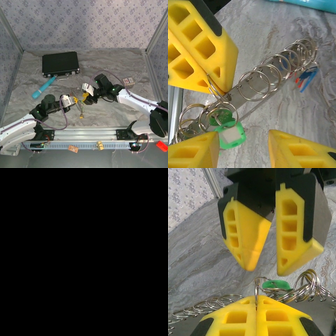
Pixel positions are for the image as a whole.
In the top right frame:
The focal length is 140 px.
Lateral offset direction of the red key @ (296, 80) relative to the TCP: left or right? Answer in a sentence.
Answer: The lateral correction needed for the red key @ (296, 80) is to the right.
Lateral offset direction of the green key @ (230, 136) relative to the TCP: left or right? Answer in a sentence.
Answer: The lateral correction needed for the green key @ (230, 136) is to the left.
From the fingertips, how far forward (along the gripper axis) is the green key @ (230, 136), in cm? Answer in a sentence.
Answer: The green key @ (230, 136) lies ahead of the gripper tips, along the gripper axis, by 1.1 cm.
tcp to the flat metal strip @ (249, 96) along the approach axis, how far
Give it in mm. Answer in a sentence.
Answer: The flat metal strip @ (249, 96) lies ahead of the gripper tips, along the gripper axis, by 21 mm.
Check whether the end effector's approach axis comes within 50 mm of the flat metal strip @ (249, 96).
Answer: Yes.
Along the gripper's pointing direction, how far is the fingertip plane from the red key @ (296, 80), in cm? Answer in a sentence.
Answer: The forward distance from the fingertips along the gripper's axis to the red key @ (296, 80) is 16.6 cm.
